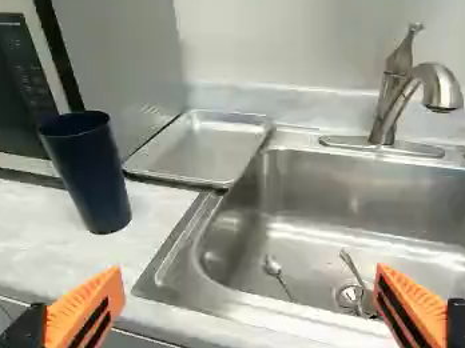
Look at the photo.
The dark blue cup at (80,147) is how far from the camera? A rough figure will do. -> 16 in.
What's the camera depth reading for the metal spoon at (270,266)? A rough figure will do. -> 28 in.
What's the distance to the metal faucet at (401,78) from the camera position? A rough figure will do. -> 24 in.
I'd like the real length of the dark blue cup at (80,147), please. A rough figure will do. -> 7 in.
